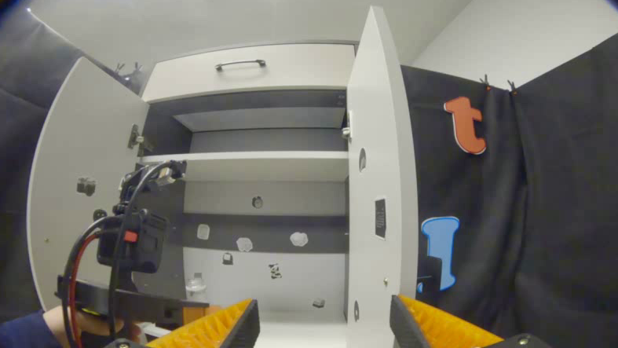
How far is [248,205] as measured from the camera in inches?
27.67

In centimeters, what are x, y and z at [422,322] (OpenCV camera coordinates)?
(5.9, 8.7, 10.0)

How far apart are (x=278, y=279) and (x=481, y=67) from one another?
1.513m

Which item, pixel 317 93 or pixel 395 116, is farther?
pixel 317 93

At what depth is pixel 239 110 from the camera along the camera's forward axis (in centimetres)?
58.5

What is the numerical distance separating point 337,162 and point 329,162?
0.050 ft

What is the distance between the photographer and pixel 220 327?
3.96 inches

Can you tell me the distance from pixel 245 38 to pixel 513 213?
6.337 ft

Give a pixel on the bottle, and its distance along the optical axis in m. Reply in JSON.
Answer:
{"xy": [196, 285], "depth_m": 0.650}

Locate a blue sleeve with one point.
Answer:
(30, 340)

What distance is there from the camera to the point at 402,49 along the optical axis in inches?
67.46

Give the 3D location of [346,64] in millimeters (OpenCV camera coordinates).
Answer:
(78, -272, 499)

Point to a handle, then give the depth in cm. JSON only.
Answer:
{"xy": [240, 64], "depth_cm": 50.3}

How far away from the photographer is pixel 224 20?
1.311 m

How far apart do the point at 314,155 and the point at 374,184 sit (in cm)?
20.7

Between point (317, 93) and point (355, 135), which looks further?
point (317, 93)

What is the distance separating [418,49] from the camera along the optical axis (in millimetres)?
1685

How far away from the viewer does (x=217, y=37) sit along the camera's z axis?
148.0 centimetres

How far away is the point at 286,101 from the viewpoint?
53.7cm

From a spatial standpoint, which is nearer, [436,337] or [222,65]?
[436,337]
